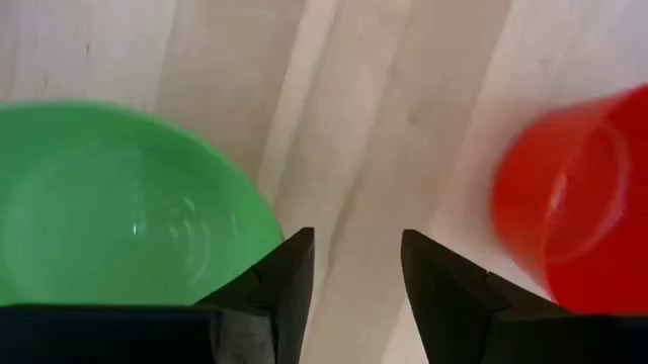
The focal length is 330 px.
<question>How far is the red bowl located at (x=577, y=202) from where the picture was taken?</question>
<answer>About 7.9 inches.</answer>
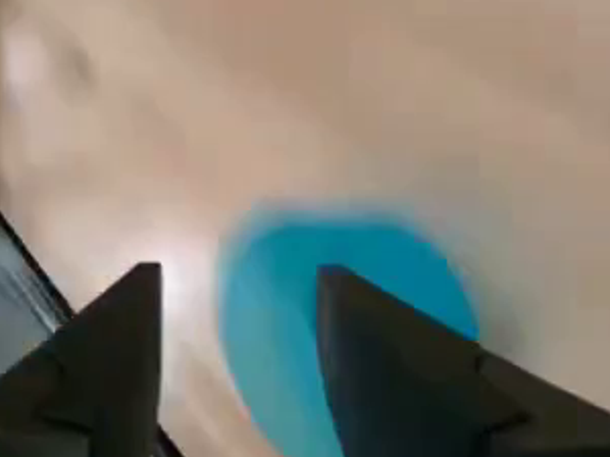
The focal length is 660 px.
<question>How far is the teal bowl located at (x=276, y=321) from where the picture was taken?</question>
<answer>About 12.3 inches.</answer>
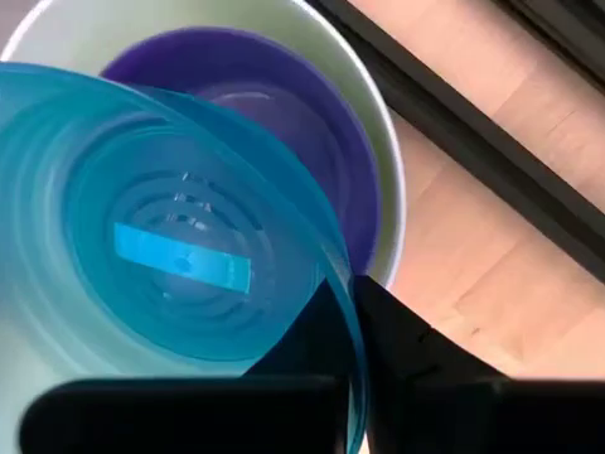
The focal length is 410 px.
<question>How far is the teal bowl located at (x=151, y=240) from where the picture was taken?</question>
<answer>About 5.2 inches.</answer>
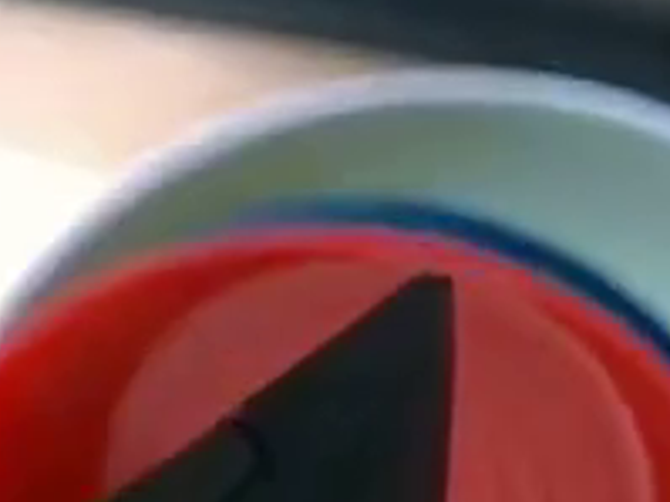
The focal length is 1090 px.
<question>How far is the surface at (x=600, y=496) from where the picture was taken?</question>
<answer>About 6.2 inches.</answer>
